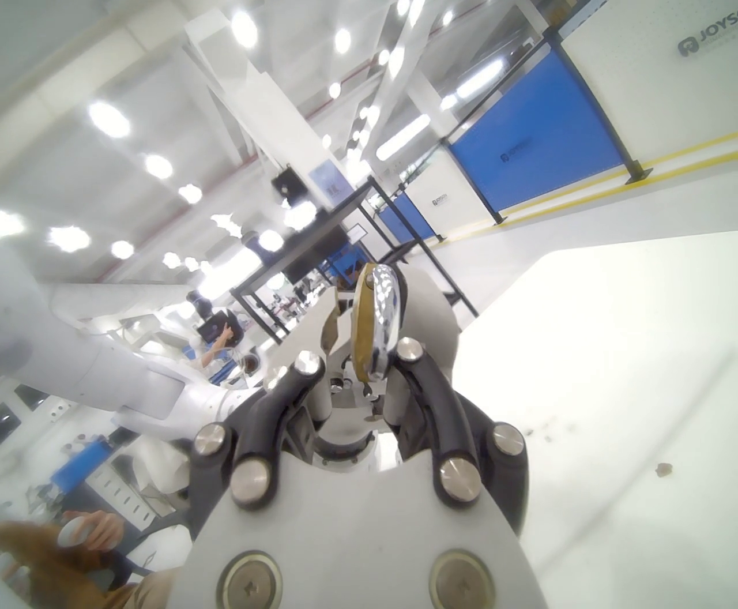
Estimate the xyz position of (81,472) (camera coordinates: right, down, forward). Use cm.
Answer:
(-241.5, 151.5, 207.1)

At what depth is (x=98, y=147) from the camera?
10.485 ft

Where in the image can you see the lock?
(377,322)

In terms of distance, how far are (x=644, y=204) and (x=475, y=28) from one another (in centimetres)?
535.4

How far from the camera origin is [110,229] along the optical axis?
14.466 ft

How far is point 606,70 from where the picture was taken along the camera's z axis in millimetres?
1546

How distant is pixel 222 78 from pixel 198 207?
2955mm

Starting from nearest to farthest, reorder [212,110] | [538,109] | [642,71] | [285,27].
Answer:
[642,71] → [538,109] → [285,27] → [212,110]

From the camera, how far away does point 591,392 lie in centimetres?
31.4

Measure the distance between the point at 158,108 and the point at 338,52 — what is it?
107.56 inches

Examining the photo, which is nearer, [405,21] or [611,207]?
[611,207]

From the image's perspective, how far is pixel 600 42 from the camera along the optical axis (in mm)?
1461

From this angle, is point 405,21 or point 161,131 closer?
point 161,131

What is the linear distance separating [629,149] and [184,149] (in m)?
5.32

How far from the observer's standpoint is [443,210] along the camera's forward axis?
4.05 meters

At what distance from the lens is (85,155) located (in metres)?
3.14

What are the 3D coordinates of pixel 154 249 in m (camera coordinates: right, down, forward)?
(-4.231, -0.826, 5.290)

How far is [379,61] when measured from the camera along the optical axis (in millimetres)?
4816
